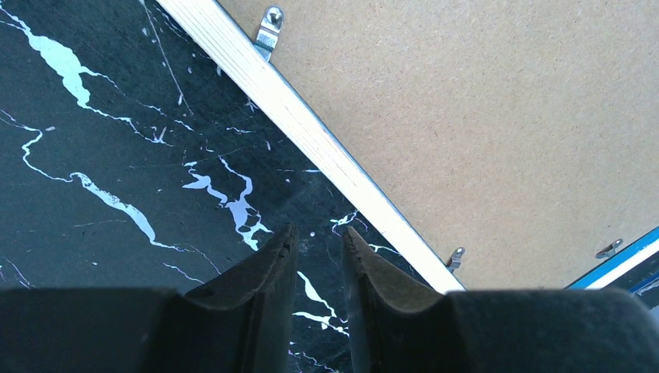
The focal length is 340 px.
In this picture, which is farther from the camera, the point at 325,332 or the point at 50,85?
the point at 325,332

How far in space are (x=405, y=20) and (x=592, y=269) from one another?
263 mm

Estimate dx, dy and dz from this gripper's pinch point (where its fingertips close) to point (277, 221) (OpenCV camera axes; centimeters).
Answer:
(-2.3, 0.0, 3.7)

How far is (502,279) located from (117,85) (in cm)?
26.5

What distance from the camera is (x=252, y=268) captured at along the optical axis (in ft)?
0.307

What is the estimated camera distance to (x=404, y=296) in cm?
7.2

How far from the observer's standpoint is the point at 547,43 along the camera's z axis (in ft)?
0.522

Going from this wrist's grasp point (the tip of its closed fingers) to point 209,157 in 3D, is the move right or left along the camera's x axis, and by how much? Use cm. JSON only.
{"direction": "left", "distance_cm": 5.2}

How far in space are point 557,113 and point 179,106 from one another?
0.636ft

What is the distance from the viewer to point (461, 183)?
0.627 feet

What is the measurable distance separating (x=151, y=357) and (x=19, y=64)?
0.490 feet

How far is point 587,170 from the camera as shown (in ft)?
0.685

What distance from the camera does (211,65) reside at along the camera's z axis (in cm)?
14.1

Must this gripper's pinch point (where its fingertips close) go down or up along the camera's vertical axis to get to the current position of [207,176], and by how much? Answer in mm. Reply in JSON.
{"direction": "up", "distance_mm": 24}

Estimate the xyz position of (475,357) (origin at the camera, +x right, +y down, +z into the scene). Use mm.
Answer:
(14, 15, 30)

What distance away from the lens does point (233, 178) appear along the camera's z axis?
168 mm

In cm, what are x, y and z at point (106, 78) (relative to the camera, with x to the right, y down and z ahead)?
(-8.7, -4.5, 13.4)

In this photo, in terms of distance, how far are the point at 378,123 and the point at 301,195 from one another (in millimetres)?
56

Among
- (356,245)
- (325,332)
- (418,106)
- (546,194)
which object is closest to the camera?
(356,245)

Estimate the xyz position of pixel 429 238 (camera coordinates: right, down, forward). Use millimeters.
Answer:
(65, 30, 207)

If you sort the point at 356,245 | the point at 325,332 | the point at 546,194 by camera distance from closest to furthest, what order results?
the point at 356,245 → the point at 546,194 → the point at 325,332

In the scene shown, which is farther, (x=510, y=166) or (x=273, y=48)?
(x=510, y=166)

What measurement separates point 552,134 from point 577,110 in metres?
0.017

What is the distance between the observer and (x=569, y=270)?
260 millimetres

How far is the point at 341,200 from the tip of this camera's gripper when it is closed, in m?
0.044

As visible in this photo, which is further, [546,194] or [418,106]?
[546,194]

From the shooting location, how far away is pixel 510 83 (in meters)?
0.165
